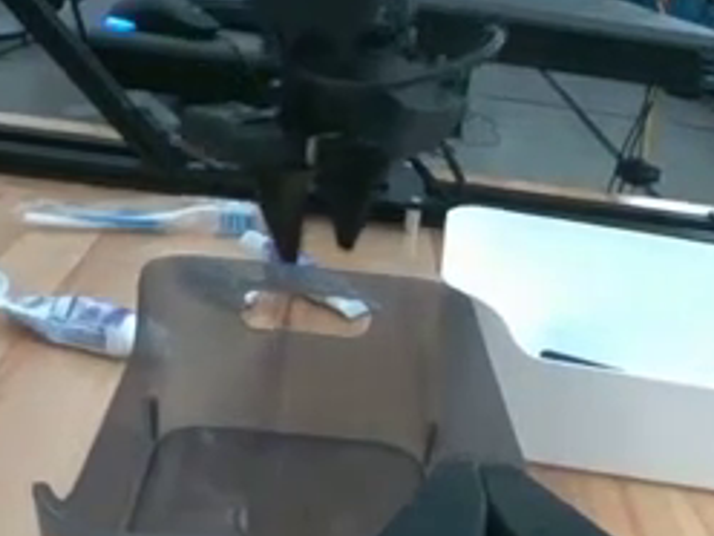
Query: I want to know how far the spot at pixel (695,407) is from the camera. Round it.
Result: 41 centimetres
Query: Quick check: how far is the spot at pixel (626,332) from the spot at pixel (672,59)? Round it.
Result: 63 centimetres
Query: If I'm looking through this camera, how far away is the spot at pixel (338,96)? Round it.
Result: 47 centimetres
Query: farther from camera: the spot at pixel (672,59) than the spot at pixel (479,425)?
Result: Yes
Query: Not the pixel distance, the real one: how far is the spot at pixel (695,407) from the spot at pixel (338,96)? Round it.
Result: 23 centimetres
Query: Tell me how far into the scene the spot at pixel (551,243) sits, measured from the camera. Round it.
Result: 53 centimetres
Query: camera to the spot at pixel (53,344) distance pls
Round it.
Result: 49 centimetres
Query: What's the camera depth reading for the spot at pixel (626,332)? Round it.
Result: 54 centimetres
